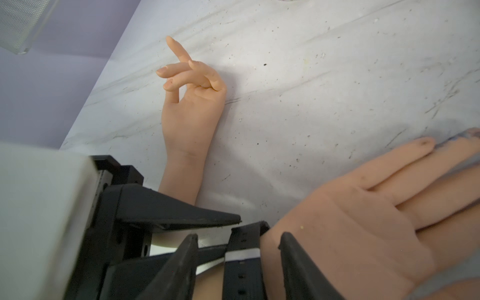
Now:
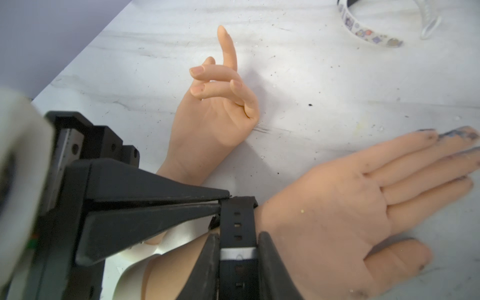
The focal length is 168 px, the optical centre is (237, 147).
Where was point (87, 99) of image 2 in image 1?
[92, 146]
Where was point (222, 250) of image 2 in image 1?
moved
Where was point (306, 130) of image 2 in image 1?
[267, 83]
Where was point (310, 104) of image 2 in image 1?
[264, 64]
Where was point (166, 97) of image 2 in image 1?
[154, 114]
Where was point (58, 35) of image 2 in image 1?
[57, 107]
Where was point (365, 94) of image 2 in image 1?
[303, 37]
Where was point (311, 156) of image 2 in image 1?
[277, 100]
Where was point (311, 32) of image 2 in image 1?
[250, 14]
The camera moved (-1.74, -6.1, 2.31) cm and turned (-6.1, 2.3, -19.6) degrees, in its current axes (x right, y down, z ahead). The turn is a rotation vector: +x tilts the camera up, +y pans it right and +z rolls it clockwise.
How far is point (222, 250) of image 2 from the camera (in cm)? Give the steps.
In image 1: it moved, so can't triangulate
Depth by eye ≈ 8.3 cm
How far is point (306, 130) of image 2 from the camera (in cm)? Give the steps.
In image 1: (267, 83)
Lens distortion: small, but non-square pixels can throw off triangulation
Depth by eye ≈ 17.4 cm
